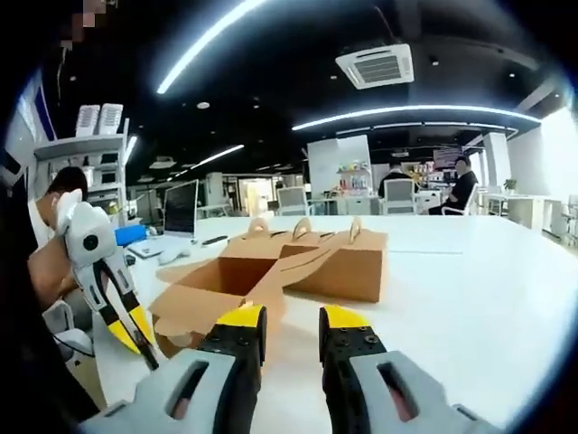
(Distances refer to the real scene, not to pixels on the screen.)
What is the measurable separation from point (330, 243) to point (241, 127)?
4283 millimetres

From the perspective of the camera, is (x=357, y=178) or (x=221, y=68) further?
(x=357, y=178)

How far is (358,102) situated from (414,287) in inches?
141.81

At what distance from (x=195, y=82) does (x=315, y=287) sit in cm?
298.8

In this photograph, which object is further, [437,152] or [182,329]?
[437,152]

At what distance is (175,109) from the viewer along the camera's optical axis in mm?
2490

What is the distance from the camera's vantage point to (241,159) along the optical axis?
4996 millimetres

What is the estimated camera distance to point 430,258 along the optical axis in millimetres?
340

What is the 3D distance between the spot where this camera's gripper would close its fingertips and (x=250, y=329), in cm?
6.1

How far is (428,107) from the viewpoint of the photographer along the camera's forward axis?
8.269 ft

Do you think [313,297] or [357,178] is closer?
[313,297]

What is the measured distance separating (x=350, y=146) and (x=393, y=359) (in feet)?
14.206

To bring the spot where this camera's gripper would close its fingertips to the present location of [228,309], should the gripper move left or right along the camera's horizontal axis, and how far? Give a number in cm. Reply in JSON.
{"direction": "left", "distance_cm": 6.3}

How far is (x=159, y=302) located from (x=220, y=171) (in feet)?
17.910

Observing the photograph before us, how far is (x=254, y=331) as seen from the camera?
0.074 m

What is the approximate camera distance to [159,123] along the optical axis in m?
2.742

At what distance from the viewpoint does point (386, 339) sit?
16.1 centimetres

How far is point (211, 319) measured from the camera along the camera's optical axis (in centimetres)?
12.2

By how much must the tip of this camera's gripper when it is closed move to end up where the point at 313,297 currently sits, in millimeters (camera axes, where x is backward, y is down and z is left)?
(-154, 69, -22)

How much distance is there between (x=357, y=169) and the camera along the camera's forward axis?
3.721m

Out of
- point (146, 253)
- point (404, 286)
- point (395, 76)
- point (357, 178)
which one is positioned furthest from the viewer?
point (357, 178)

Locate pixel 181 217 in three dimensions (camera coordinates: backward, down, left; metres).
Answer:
(-0.760, -0.002, 0.499)

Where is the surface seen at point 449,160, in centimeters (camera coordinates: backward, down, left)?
(-208.3, -87.8, -240.0)

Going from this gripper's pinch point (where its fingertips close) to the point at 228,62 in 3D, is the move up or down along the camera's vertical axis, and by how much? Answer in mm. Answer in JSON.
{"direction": "up", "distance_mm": 2005}

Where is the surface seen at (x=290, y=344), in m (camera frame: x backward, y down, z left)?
(-0.180, 0.141, 0.002)

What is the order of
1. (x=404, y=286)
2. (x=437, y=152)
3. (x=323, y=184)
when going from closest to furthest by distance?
(x=404, y=286), (x=437, y=152), (x=323, y=184)

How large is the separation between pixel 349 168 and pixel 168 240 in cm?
371.8
